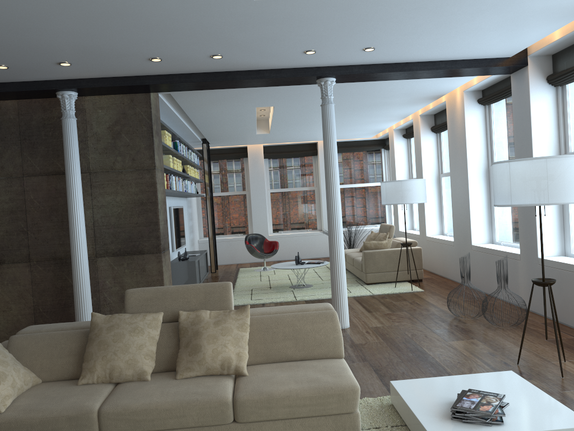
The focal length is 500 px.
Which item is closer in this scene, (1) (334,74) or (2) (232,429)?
(2) (232,429)

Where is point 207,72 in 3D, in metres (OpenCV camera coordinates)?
(-0.88, -1.58, 5.49)

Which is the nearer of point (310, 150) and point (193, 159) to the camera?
point (193, 159)

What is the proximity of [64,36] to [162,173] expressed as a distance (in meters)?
2.41

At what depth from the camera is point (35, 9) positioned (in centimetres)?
355

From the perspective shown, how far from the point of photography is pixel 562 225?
5783 mm

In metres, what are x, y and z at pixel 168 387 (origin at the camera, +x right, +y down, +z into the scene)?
(-0.75, 1.09, 3.14)

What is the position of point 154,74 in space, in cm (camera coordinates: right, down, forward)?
(-145, -154, 544)

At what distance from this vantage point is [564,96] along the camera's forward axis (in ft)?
18.6

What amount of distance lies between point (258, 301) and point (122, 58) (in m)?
4.14

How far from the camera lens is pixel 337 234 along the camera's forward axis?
18.9 ft

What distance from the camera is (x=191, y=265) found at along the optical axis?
8.54 meters

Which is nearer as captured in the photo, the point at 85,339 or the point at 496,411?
the point at 496,411

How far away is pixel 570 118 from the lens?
559cm

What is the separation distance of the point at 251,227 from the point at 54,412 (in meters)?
10.2

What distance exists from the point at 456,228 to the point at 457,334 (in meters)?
3.20

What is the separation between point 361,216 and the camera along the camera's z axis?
43.5 feet

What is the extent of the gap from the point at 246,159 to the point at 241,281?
438 cm

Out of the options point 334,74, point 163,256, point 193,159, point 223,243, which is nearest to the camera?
point 334,74

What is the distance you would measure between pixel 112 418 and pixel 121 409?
0.07 meters

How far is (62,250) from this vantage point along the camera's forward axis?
19.3ft

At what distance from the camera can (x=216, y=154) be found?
1287 centimetres

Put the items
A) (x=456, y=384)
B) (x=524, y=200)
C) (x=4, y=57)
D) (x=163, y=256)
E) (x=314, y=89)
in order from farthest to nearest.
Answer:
(x=314, y=89) > (x=163, y=256) > (x=4, y=57) > (x=524, y=200) > (x=456, y=384)
